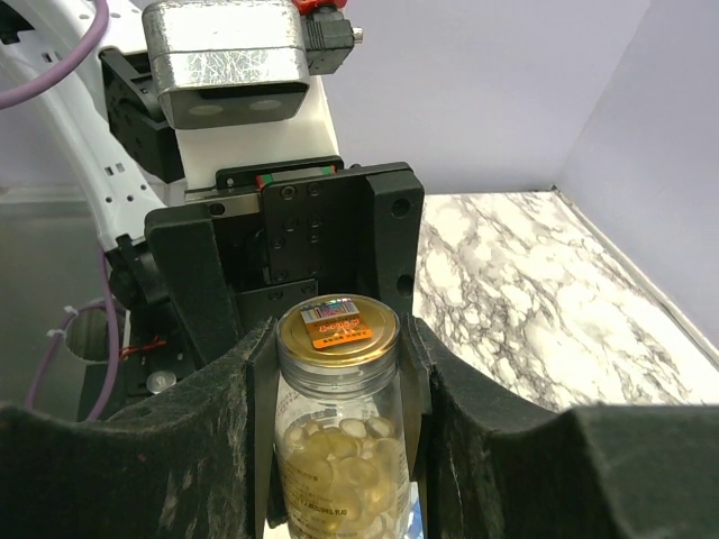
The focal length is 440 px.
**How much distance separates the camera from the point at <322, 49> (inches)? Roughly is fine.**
Around 5 inches.

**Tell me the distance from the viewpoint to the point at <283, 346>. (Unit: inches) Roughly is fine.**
Around 5 inches.

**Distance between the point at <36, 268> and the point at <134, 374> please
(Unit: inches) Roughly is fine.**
Around 9 inches.

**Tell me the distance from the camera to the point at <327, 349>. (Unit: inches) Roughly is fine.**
Around 5 inches.

